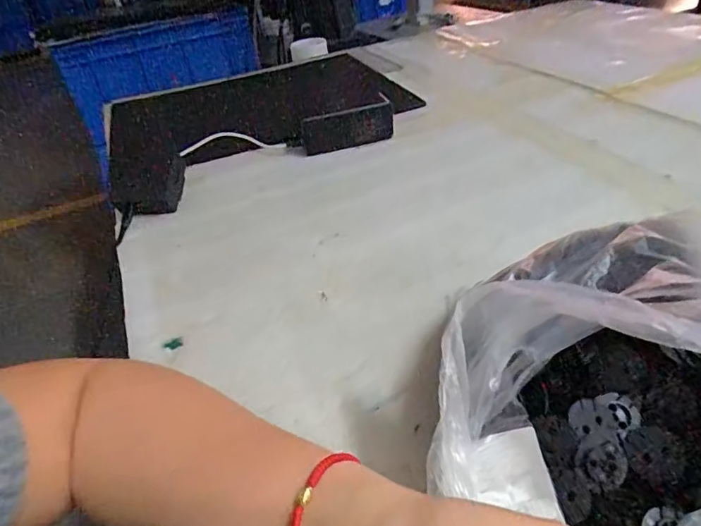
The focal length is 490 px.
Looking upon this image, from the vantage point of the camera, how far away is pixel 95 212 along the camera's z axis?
0.576 metres

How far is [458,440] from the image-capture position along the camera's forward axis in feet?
0.802

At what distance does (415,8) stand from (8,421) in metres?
1.380

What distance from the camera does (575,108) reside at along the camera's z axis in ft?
2.328

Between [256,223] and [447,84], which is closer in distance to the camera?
[256,223]

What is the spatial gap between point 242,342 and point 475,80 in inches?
26.34

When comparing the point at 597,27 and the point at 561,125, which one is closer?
the point at 561,125

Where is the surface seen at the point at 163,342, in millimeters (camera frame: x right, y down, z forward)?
(-162, 69, 428)

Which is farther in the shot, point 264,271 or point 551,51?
point 551,51

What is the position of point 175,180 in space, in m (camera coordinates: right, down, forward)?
(-0.219, -0.104, 0.618)

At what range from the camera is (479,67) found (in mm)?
924

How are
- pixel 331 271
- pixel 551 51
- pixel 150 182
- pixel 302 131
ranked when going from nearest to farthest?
pixel 331 271 → pixel 150 182 → pixel 302 131 → pixel 551 51

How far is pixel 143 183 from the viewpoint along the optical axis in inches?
23.58

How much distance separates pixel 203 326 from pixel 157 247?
0.509ft

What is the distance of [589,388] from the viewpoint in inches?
10.86

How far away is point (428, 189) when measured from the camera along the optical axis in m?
0.607

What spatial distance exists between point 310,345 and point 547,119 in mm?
516

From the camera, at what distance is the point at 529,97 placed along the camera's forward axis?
0.780 m

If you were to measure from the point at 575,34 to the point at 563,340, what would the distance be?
0.996 metres

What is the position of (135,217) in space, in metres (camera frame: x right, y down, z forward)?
(-0.259, -0.055, 0.592)

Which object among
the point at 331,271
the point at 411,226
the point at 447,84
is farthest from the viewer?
the point at 447,84

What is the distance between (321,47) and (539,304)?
1070 mm

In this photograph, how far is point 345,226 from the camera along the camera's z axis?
55.1 cm
